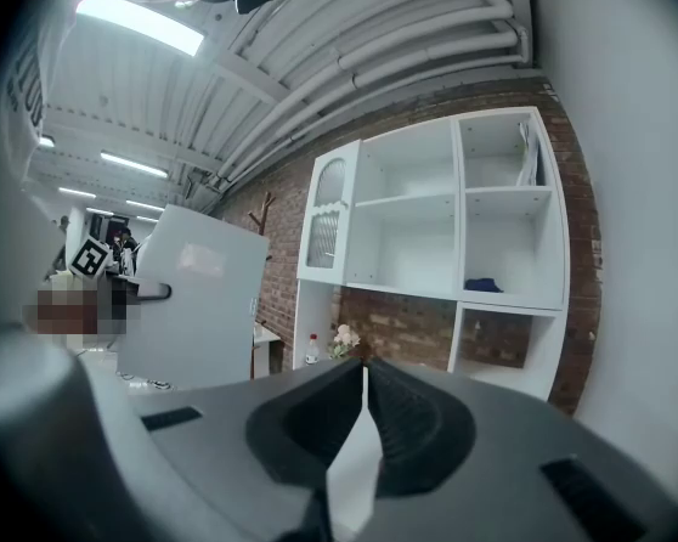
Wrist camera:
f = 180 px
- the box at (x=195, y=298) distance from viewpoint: 29.3 centimeters.
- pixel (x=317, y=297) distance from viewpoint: 98.0 centimeters.
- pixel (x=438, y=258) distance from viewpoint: 68.9 centimeters.
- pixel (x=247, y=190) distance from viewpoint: 252.9 centimeters.
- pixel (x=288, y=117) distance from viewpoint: 151.4 centimeters.
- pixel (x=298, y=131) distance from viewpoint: 144.2 centimeters.
